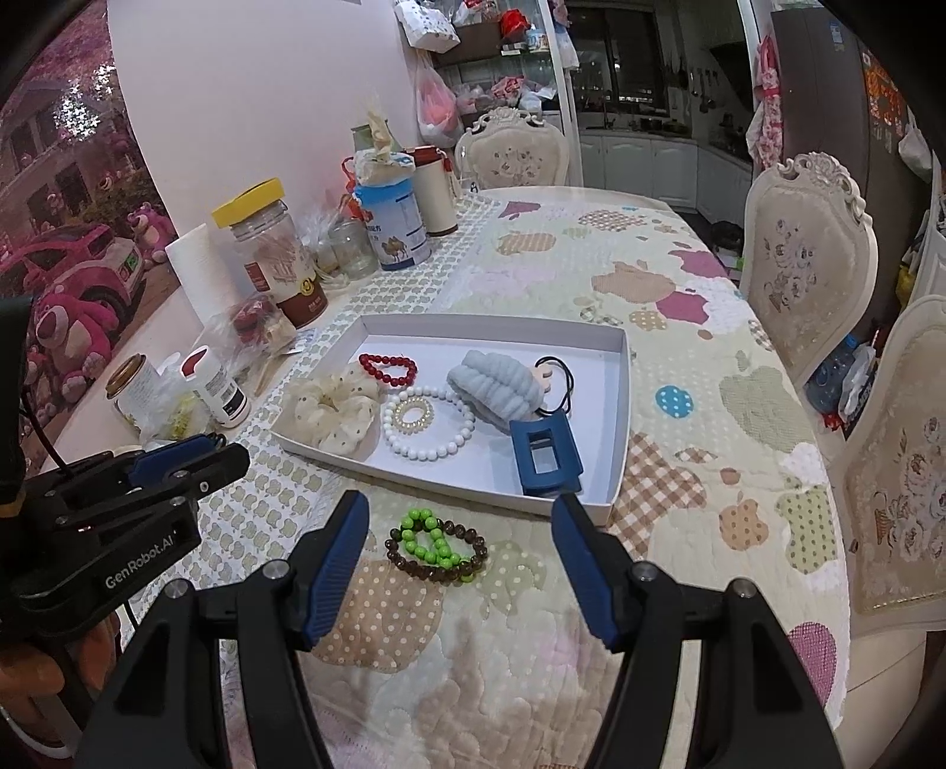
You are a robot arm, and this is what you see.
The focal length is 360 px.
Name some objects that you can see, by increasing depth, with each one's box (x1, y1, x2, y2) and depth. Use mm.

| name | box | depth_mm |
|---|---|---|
| brown bead bracelet | [385, 509, 488, 583] | 248 |
| blue hair claw clip | [510, 409, 584, 496] | 285 |
| white bead bracelet | [382, 386, 475, 461] | 338 |
| red bead bracelet | [359, 354, 417, 387] | 386 |
| plastic jar yellow lid | [212, 178, 284, 228] | 403 |
| blue milk powder can | [354, 178, 431, 271] | 580 |
| ornate beige chair | [455, 106, 569, 189] | 1222 |

